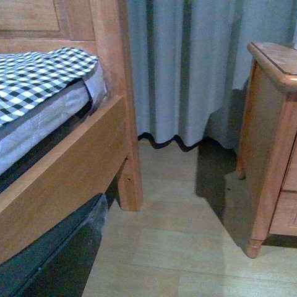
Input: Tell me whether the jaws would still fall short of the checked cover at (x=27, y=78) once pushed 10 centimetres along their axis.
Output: yes
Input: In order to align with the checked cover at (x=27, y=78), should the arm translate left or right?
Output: left
